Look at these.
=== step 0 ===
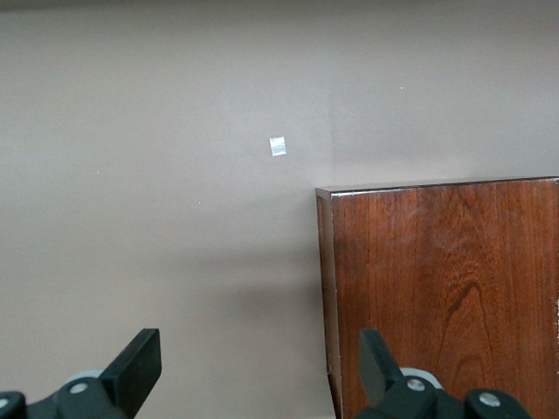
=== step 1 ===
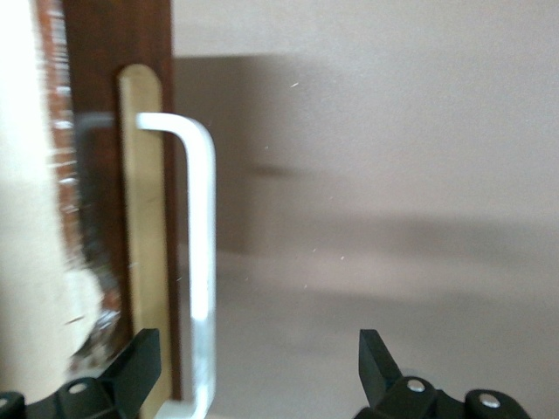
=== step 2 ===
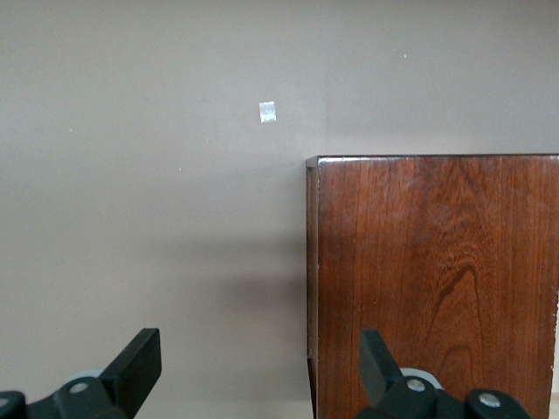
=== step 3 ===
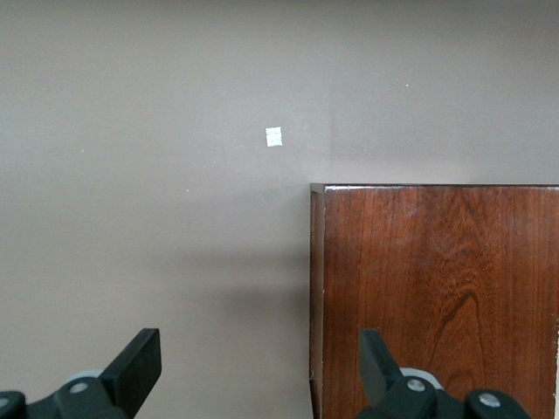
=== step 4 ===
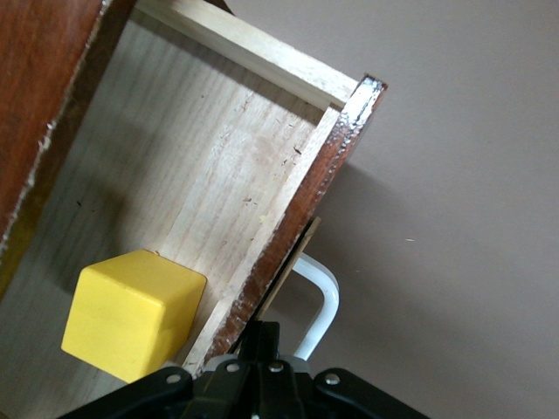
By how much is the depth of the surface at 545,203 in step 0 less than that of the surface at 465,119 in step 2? 16.0 cm
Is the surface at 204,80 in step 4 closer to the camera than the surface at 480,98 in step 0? yes
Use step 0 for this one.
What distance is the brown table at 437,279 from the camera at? 38.3 cm
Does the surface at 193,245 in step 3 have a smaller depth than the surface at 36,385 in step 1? no
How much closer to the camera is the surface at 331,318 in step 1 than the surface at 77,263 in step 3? 25.3 cm
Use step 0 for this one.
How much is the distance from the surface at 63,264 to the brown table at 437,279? 60.4 cm
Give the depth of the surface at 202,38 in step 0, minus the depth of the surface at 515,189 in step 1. 30.2 cm
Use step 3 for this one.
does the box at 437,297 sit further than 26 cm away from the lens yes
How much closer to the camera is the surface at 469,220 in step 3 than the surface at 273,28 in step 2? 16.4 cm
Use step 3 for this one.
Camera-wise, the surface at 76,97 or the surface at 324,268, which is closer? the surface at 324,268
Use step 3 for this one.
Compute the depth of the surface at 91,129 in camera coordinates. 54.7 cm
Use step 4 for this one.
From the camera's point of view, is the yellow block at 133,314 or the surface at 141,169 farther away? the surface at 141,169
